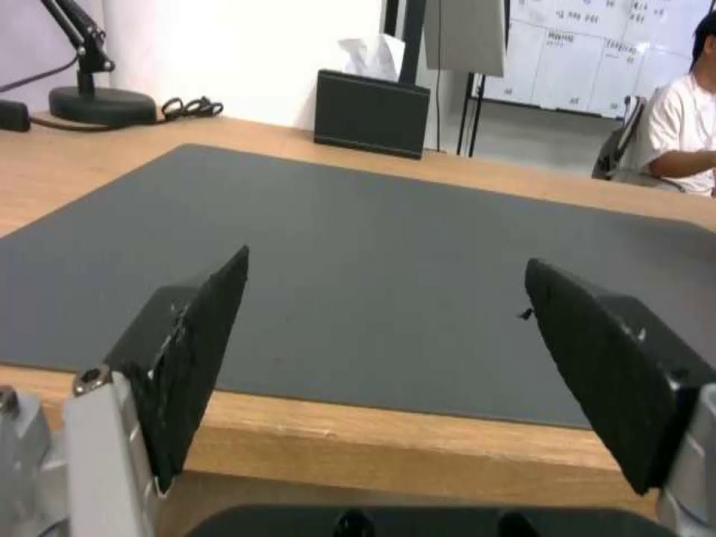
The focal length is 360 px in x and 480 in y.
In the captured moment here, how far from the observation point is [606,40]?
8.579ft

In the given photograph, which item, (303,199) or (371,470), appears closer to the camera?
(371,470)

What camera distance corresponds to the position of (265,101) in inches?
30.01

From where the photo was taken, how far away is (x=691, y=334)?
278 mm

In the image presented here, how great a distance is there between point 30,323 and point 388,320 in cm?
20.2

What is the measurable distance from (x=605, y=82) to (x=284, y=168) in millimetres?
3113

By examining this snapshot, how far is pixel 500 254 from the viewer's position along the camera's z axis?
352 millimetres

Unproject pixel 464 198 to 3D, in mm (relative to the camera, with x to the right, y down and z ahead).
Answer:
(146, -73, 493)

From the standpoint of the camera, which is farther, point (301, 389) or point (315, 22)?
point (315, 22)

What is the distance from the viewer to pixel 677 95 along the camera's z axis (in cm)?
179.9

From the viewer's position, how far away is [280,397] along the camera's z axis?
0.595ft

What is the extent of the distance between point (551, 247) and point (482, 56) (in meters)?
1.588

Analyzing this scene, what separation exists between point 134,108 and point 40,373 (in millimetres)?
504

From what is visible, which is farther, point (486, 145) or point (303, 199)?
point (486, 145)

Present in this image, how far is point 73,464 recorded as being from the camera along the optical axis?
0.063m

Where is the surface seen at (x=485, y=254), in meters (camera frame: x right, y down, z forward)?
(0.123, -0.011, 0.347)

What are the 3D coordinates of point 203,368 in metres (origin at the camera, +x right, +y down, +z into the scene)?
(-0.042, 0.020, 0.098)

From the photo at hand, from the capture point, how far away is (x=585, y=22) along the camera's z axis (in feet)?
8.404

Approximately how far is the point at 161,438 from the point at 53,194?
344 mm

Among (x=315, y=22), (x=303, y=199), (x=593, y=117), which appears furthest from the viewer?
(x=593, y=117)

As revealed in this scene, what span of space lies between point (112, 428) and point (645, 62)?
3.613 m

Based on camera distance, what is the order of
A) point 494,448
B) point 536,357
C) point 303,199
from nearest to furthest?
point 494,448, point 536,357, point 303,199

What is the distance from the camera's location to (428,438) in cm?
18.0
